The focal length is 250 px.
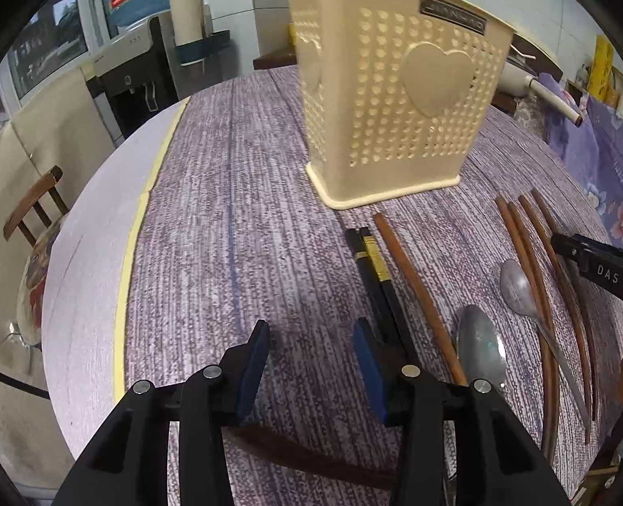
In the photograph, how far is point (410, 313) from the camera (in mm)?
129

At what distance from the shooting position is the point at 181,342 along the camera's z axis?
0.123 meters

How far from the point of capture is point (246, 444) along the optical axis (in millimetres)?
91

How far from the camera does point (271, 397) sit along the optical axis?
0.107 meters

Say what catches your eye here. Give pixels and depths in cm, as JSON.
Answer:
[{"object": "cream perforated plastic holder", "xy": [396, 109], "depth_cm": 11.7}, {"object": "bench", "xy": [215, 217], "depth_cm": 17.7}]

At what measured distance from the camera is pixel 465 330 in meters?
0.111

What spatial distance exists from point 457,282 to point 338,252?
8.0cm

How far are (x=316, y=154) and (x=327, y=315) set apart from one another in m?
0.111

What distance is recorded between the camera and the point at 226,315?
13.3 cm

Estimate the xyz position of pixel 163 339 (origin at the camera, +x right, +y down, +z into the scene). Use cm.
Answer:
(-9.0, 5.2, 12.4)

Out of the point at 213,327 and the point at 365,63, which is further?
the point at 213,327

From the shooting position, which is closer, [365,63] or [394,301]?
[365,63]

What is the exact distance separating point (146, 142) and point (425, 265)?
1.239 ft

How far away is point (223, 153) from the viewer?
0.747ft

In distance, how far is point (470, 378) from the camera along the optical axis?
100 millimetres

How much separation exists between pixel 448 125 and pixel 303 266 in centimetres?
13.9

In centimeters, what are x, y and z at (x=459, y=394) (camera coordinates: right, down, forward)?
(5.2, 4.9, 6.4)

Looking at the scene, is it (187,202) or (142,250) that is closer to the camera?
(142,250)
